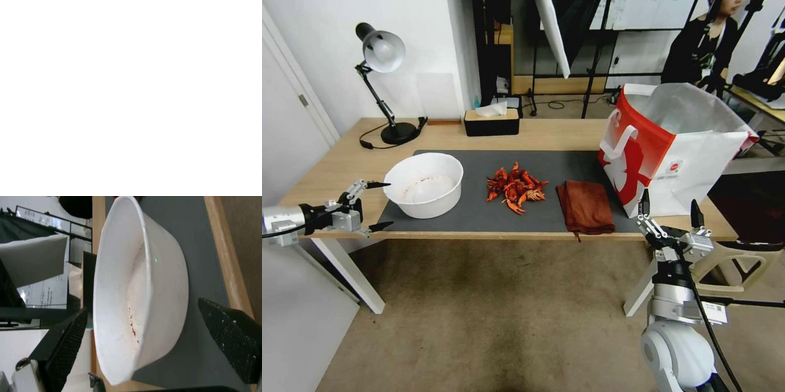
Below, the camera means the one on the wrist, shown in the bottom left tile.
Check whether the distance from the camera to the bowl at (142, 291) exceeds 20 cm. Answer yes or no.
yes
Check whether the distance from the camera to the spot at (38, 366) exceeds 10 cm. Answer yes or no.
no
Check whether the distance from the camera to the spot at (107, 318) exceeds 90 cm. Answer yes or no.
no
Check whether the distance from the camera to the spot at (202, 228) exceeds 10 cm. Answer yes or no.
yes
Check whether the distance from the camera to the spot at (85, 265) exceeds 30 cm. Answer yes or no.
yes
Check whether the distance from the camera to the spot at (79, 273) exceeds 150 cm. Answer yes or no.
no
